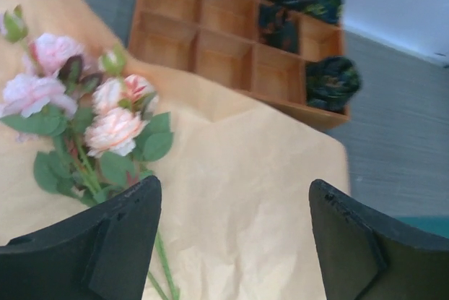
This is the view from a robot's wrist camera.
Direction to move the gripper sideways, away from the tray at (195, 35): right.
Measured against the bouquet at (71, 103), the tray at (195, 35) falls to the right in the image.
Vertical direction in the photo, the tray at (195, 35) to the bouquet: down.
